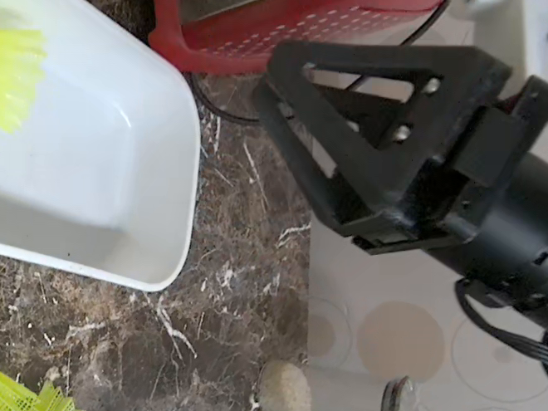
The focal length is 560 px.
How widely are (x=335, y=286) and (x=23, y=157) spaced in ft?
1.889

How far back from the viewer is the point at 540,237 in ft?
0.934

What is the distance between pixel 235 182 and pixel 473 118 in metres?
0.398

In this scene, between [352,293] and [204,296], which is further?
[352,293]

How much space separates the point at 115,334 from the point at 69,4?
25.1 cm

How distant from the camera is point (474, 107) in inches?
10.61

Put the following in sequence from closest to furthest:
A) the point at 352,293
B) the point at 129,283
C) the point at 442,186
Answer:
the point at 442,186
the point at 129,283
the point at 352,293

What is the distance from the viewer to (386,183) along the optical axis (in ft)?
0.849

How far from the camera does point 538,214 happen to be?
0.284m

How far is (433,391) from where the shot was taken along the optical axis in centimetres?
80.7

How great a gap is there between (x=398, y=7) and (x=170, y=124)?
0.206 metres

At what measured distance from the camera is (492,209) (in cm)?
28.1

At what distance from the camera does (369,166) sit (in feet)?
0.858

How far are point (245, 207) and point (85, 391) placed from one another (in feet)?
0.984

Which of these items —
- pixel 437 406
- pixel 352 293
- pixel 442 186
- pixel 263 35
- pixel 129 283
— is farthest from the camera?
pixel 352 293

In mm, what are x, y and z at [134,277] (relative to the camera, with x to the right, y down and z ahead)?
(-101, 49, 402)

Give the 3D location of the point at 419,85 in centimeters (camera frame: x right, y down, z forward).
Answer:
(5.5, -4.6, 28.0)

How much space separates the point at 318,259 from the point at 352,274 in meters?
0.051

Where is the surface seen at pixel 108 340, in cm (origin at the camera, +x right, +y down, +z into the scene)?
(-13.7, 10.6, 45.0)

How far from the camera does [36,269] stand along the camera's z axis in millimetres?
382

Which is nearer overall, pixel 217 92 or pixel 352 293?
pixel 217 92

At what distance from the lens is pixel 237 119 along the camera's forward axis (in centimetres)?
62.9
